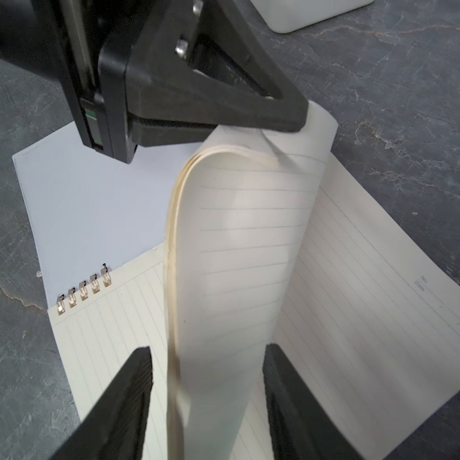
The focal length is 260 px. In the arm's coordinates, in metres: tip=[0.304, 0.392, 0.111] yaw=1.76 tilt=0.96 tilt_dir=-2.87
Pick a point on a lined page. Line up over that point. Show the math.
Lined page: at (385, 336)
Going straight down, the gripper lands at: (221, 369)
Offset right in the picture ≈ 0.113 m
Offset up in the picture ≈ 0.020 m
Picture right, in the arm's axes = (cos(yaw), sin(yaw)) = (cos(1.76), sin(1.76)) = (-0.188, 0.982)
Picture up, in the arm's axes = (-sin(yaw), cos(yaw)) = (-0.982, -0.188)
Move = offset right · picture right + offset up · picture up = 0.113 · (-0.188, 0.982) + 0.020 · (-0.982, -0.188) = (-0.041, 0.107) m
Goal = tip + move = (0.304, 0.392) + (-0.041, 0.107) = (0.263, 0.499) m
Length of the move = √((-0.041)² + 0.107²) = 0.115 m
Lined up already (within 0.02 m)? 0.115 ≥ 0.02, so no
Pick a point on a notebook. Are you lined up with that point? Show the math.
Notebook: at (362, 318)
Going straight down, the gripper lands at: (221, 369)
Offset right in the picture ≈ 0.101 m
Offset up in the picture ≈ 0.032 m
Picture right, in the arm's axes = (cos(yaw), sin(yaw)) = (cos(1.76), sin(1.76)) = (-0.188, 0.982)
Picture up, in the arm's axes = (-sin(yaw), cos(yaw)) = (-0.982, -0.188)
Move = offset right · picture right + offset up · picture up = 0.101 · (-0.188, 0.982) + 0.032 · (-0.982, -0.188) = (-0.050, 0.093) m
Goal = tip + move = (0.304, 0.392) + (-0.050, 0.093) = (0.254, 0.485) m
Length of the move = √((-0.050)² + 0.093²) = 0.106 m
Lined up (within 0.02 m)? 0.106 ≥ 0.02, so no
